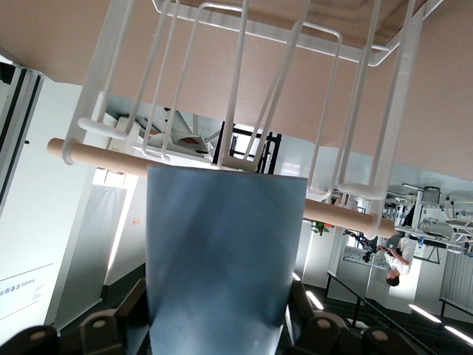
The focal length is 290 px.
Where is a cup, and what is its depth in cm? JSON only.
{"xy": [222, 252], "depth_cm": 10.6}
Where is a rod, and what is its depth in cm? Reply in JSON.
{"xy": [96, 156], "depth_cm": 19.7}
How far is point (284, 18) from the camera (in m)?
0.262
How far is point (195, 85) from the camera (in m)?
0.472
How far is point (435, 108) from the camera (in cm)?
35.7
